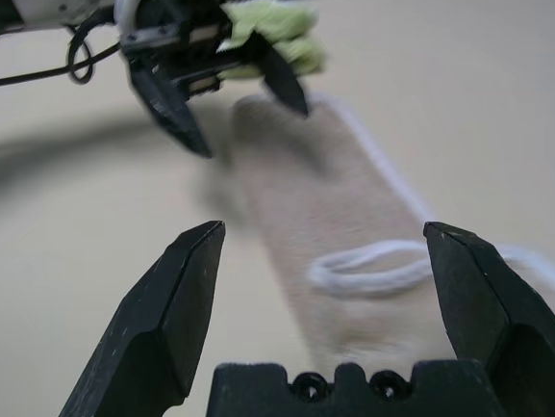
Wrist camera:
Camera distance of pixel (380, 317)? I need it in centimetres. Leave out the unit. 22.4
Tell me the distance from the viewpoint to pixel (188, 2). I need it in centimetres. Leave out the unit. 26.9
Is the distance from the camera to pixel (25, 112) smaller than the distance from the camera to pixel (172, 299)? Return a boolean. False
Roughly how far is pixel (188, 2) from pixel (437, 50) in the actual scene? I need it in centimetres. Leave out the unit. 39.9
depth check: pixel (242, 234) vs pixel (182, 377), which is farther pixel (242, 234)
